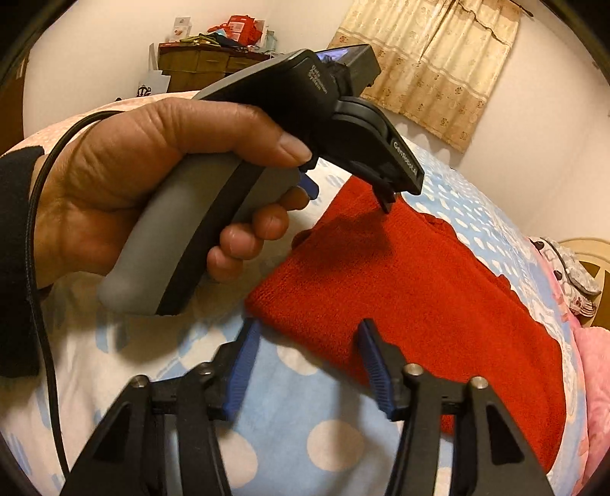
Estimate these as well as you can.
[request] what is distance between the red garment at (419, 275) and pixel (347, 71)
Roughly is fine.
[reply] ~159 mm.
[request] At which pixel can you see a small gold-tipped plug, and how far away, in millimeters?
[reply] I'd need a view that shows the small gold-tipped plug, and this one doesn't.
